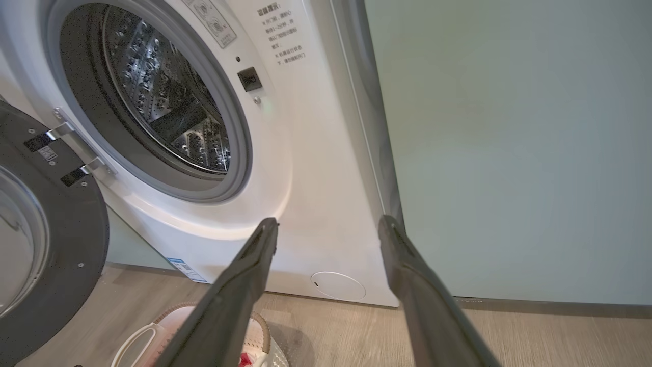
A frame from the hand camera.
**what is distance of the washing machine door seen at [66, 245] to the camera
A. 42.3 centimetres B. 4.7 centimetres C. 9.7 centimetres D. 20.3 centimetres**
A

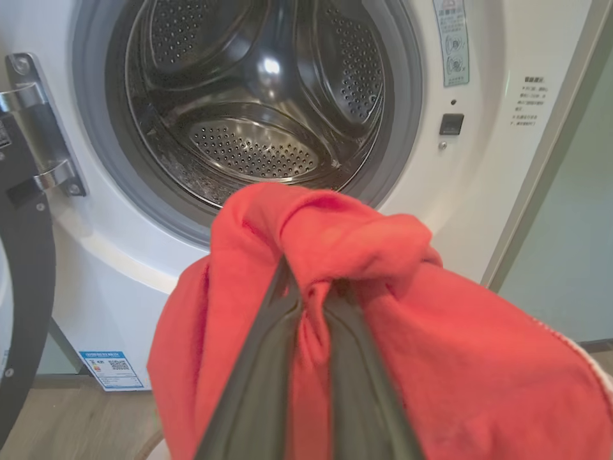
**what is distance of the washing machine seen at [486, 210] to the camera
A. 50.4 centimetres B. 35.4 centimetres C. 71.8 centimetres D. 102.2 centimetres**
B

